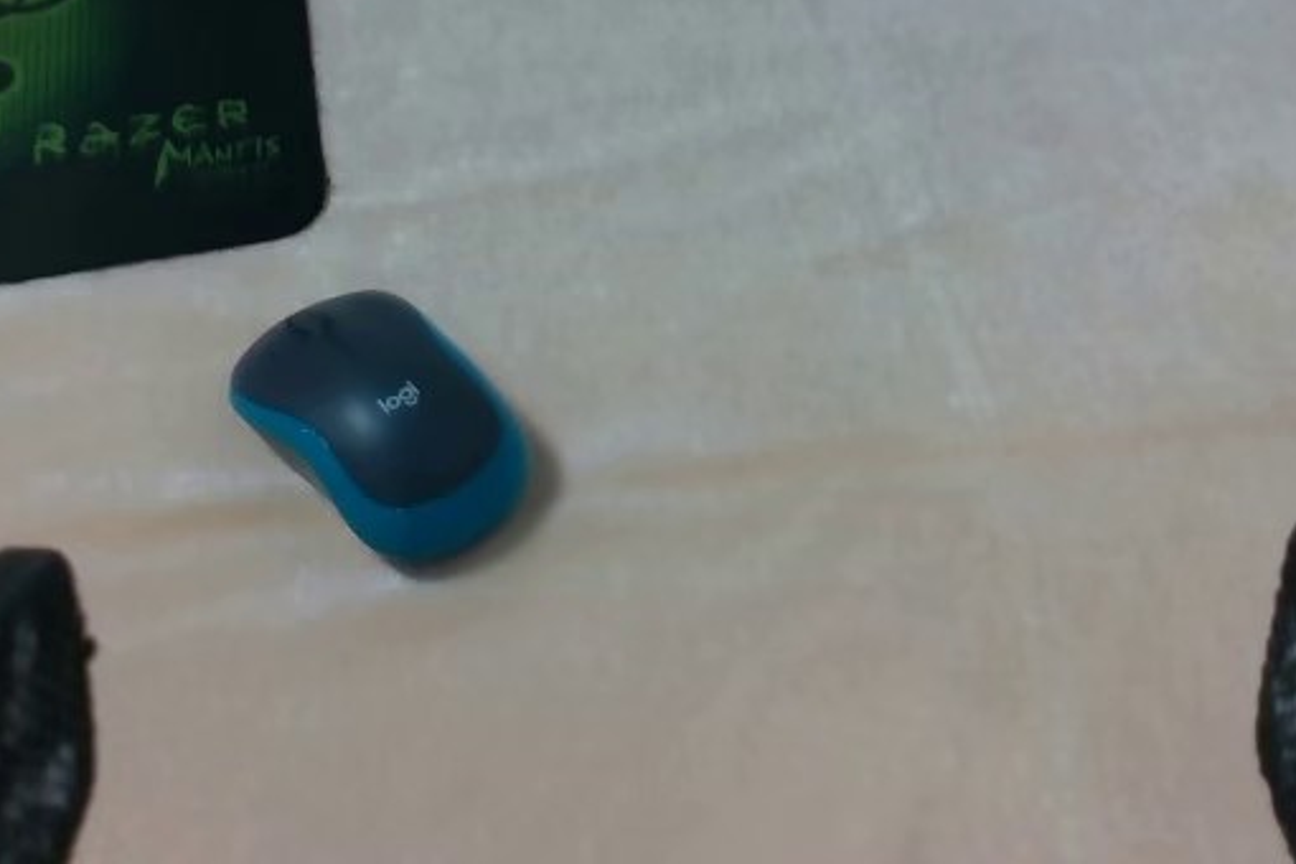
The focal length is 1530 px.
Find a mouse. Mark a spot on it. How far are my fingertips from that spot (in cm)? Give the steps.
Where the fingertips would meet: at (672, 657), depth: about 12.0 cm
Mouse: at (357, 387), depth: about 40.2 cm
Forward = object depth - fingertip depth = 40.2 - 12.0 = 28.2 cm
Right of the fingertips: about -7.2 cm
Down from the fingertips: about 0.2 cm
Total distance = sqrt(forward^2 + right^2 + down^2) = sqrt(28.2^2 + (-7.2)^2 + 0.2^2) = 29.1 cm
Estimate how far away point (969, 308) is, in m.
0.458
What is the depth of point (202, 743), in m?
0.377
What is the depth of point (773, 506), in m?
0.414
